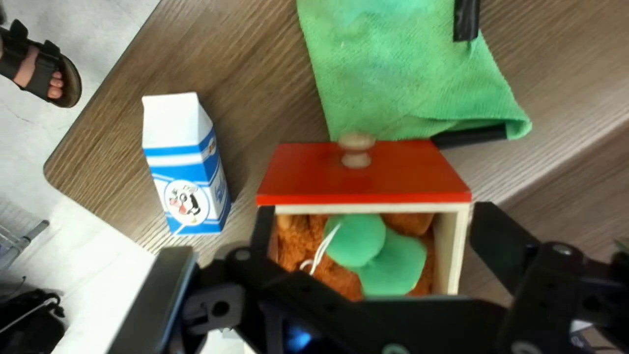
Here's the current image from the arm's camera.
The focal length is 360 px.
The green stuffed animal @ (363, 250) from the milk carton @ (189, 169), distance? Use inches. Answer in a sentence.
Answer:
The real-world distance between the green stuffed animal @ (363, 250) and the milk carton @ (189, 169) is approximately 5.1 in.
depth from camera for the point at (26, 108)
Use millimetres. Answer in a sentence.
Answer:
Looking through the camera, the point at (26, 108) is about 1037 mm away.
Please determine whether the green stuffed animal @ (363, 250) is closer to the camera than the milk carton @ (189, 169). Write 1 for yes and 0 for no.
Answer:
1
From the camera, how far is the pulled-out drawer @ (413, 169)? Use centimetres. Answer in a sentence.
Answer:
From the lens, the pulled-out drawer @ (413, 169) is about 21.7 cm away.
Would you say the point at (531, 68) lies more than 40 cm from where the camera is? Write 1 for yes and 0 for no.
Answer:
0
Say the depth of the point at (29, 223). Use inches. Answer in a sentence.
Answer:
Measured from the camera, the point at (29, 223) is 48.9 in away.
